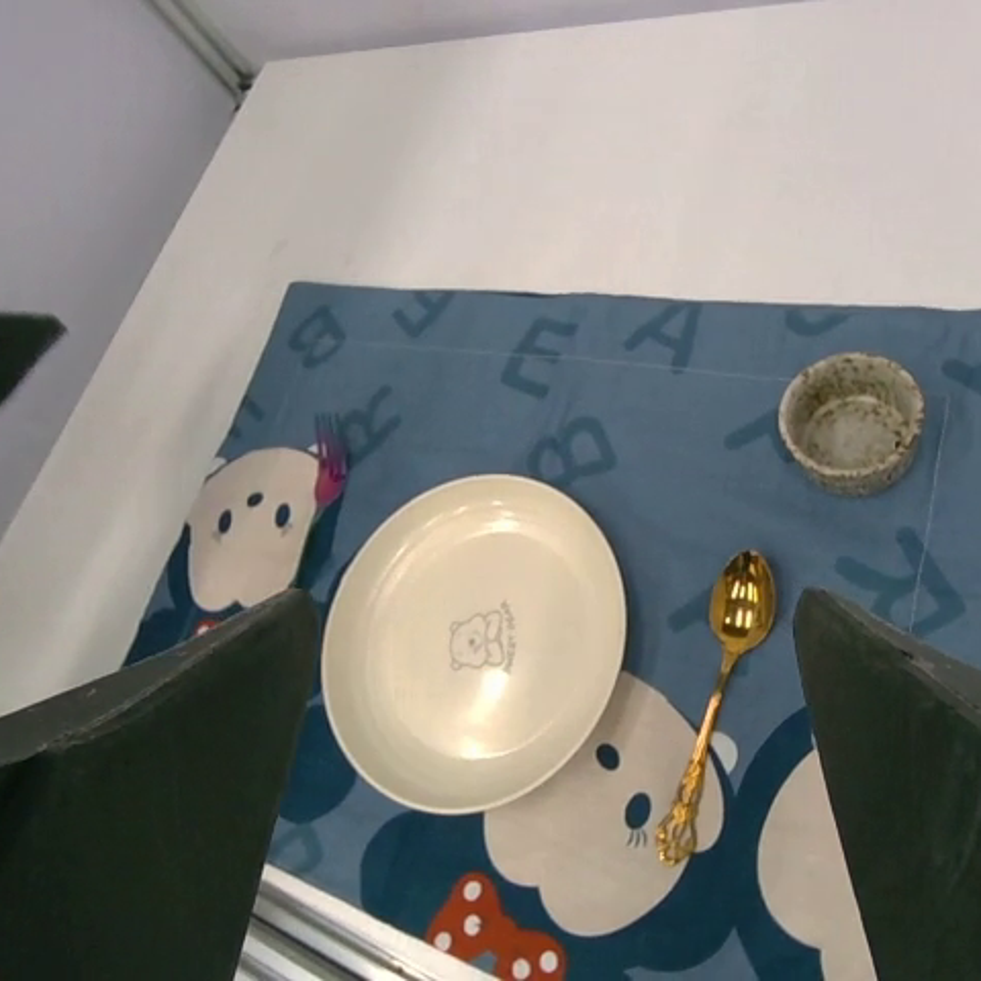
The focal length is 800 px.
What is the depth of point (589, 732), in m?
0.415
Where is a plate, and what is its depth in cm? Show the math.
Position in the image: (473, 655)
Edges: (473, 477), (473, 810)
Size in pixels = 810 - 477 = 333 px
Physical size ≈ 19.7 cm
Distance from the camera = focal length * physical size / size in pixels = 800 * 19.7 / 333 = 47.3 cm
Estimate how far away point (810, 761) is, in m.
0.392
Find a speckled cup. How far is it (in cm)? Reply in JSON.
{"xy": [853, 409], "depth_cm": 45.3}
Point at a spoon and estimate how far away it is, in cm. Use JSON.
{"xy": [744, 603], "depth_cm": 41.6}
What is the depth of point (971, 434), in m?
0.426
